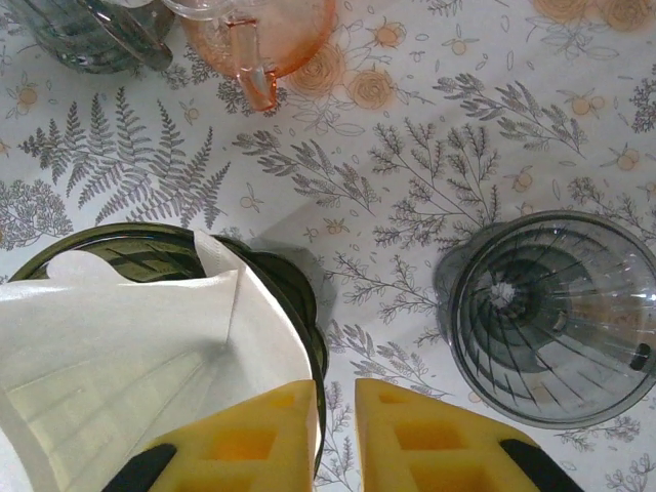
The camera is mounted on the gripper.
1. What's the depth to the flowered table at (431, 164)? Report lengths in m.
~0.272 metres
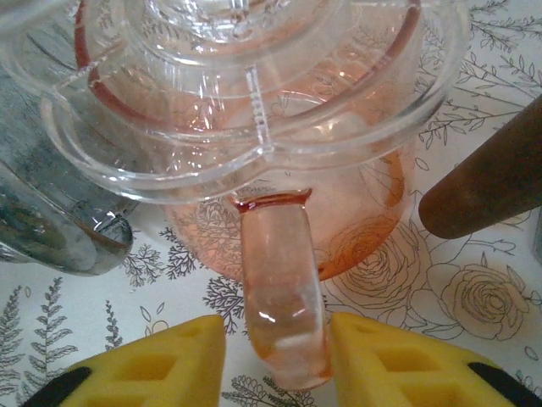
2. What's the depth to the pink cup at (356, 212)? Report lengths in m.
~0.136 metres
